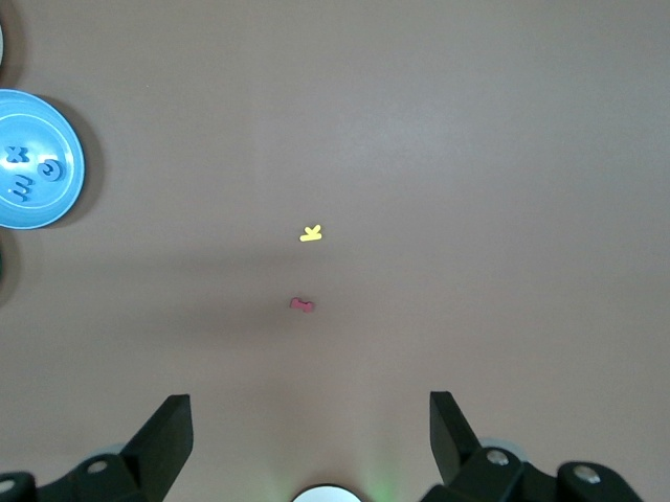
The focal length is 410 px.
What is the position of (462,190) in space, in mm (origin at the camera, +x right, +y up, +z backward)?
(193, 95, -624)

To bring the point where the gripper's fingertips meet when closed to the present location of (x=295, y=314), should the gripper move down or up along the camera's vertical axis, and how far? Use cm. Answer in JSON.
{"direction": "down", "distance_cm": 4.0}

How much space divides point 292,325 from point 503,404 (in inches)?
15.08

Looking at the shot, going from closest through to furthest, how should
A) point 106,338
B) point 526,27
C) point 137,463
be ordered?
point 137,463 → point 526,27 → point 106,338

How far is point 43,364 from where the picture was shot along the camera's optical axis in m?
0.664

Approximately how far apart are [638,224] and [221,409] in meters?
0.742

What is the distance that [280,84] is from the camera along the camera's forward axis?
594mm

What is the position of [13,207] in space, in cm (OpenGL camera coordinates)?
(-49.4, 6.9, -61.2)

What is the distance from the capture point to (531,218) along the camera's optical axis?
63.2 cm

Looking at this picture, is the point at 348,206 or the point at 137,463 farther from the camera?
the point at 348,206

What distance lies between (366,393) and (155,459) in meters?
0.596

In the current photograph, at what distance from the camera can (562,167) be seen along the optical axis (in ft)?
2.030

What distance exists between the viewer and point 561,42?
58.8 cm

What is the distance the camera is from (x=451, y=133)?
60.9 cm

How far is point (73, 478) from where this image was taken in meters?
0.100

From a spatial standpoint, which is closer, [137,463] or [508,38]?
[137,463]

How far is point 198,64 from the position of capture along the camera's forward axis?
1.930 feet

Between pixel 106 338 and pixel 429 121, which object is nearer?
pixel 429 121

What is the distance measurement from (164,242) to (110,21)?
1.070 feet

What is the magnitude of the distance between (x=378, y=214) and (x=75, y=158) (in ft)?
1.518

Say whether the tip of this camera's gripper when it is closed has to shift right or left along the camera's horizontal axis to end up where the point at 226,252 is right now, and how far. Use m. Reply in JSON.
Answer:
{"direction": "left", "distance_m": 0.163}

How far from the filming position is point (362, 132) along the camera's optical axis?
607mm

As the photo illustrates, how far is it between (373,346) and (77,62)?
2.037 ft

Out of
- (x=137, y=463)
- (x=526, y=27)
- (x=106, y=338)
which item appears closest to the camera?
(x=137, y=463)

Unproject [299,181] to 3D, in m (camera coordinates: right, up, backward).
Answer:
(-0.057, 0.109, -0.619)

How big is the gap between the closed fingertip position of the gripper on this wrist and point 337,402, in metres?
0.553

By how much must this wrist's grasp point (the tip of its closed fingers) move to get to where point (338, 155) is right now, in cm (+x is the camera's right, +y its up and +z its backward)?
(1.3, 20.7, -44.9)
